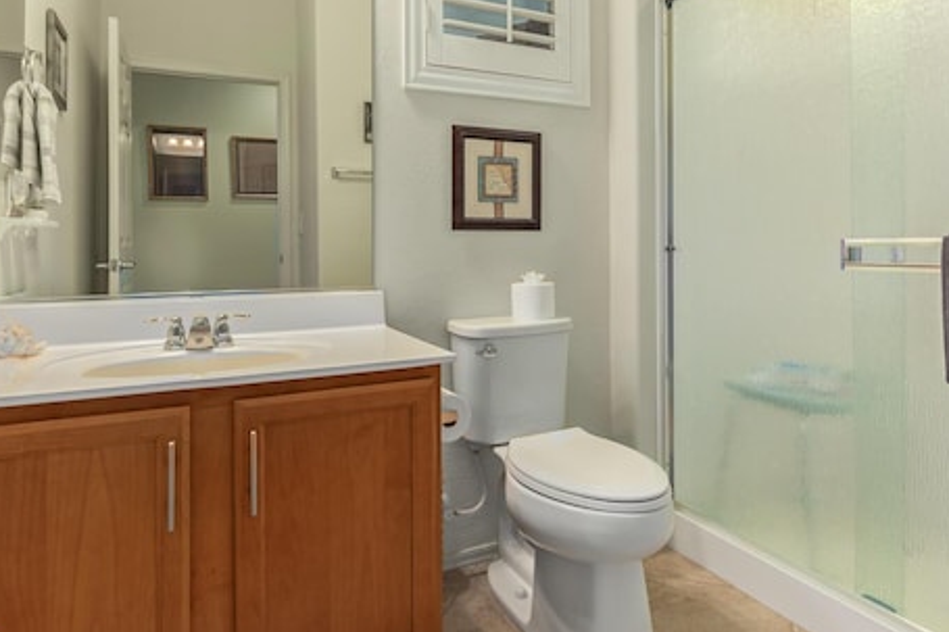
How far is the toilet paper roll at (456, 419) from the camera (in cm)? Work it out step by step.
Opposite edges: (447, 388), (447, 443)
Physical span ≈ 14.2 cm
Span in the image = 443 − 388 = 55 px
Focal length ≈ 660 px
Depth = focal length × physical span / span in the image = 660 × 14.2 / 55 = 170.4 cm
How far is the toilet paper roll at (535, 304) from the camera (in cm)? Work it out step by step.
Opposite edges: (510, 300), (554, 300)
Physical span ≈ 13.8 cm
Span in the image = 554 − 510 = 44 px
Depth = focal length × physical span / span in the image = 660 × 13.8 / 44 = 207.0 cm
